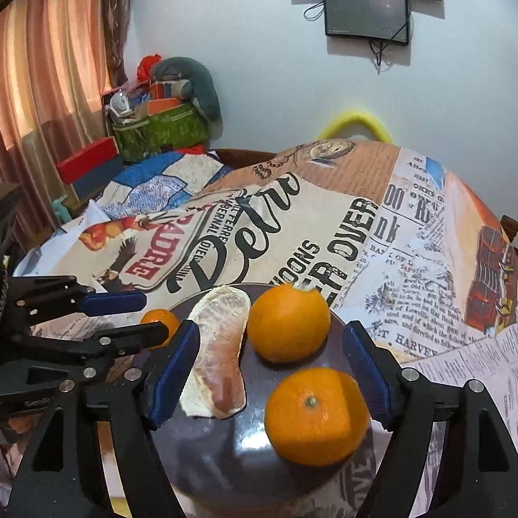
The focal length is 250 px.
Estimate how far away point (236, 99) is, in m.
1.275
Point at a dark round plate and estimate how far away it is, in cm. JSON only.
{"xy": [206, 450], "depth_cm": 14.1}
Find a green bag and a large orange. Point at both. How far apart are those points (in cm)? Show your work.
Green bag: pixel (157, 130), depth ≈ 117.6 cm
Large orange: pixel (288, 320), depth ≈ 17.0 cm
Difference in the image plane ≈ 105.1 cm
Depth difference = 117.6 - 17.0 = 100.6 cm
Straight-line distance = √(difference in the image plane² + depth difference²) = √(105.1² + 100.6²) = 145.5 cm
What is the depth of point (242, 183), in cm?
50.1
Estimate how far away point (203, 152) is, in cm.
88.5
